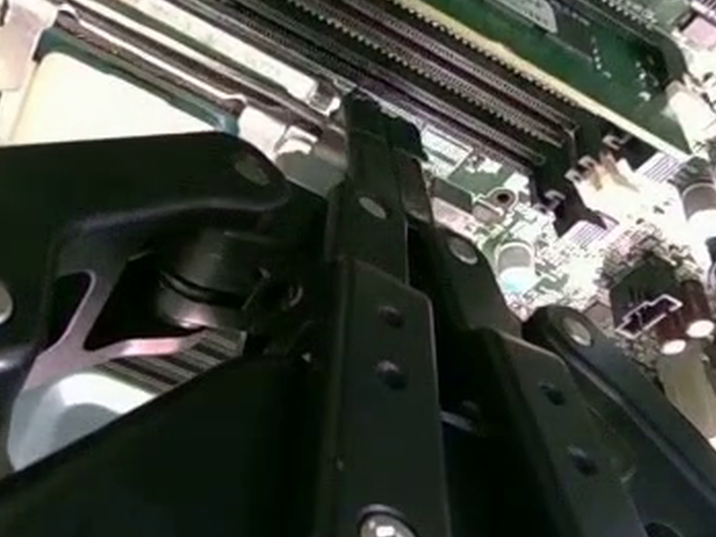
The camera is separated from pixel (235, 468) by 73 millimetres.
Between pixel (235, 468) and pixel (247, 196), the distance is 43 millimetres.
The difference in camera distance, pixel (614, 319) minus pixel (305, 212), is 71 millimetres.
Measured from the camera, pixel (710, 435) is 190 millimetres away.
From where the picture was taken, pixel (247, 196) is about 106 millimetres away.
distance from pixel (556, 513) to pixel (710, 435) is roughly 129 millimetres
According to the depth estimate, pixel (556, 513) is 77 millimetres from the camera.
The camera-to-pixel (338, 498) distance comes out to 66 millimetres.
